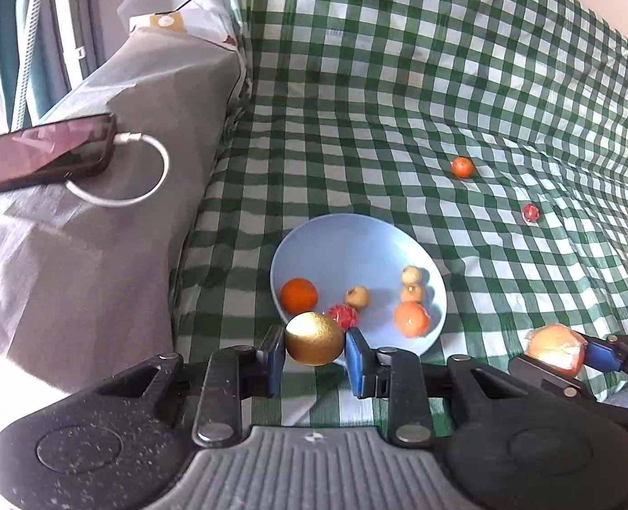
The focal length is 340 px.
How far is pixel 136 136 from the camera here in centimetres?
23.2

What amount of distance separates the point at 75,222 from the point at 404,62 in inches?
24.54

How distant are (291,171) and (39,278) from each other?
369 mm

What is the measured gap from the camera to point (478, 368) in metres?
0.086

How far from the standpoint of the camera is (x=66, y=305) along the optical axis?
0.169 meters

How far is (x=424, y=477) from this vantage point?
46 mm

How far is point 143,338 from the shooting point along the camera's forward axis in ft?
0.717

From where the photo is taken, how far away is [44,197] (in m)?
0.187

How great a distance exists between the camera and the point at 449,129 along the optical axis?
0.614m

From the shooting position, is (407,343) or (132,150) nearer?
(132,150)

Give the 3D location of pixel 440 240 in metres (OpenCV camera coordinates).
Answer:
(0.174, -0.019, 0.440)

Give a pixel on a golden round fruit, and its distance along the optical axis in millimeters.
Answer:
(315, 339), 139 millimeters

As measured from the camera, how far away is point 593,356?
13.5 centimetres

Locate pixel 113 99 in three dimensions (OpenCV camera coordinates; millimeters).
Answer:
(-195, -150, 257)

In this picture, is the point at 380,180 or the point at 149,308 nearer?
the point at 149,308

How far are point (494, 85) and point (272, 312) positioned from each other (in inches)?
25.84

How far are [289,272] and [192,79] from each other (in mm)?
254

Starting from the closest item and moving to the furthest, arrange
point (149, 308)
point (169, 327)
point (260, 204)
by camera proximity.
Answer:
1. point (149, 308)
2. point (169, 327)
3. point (260, 204)
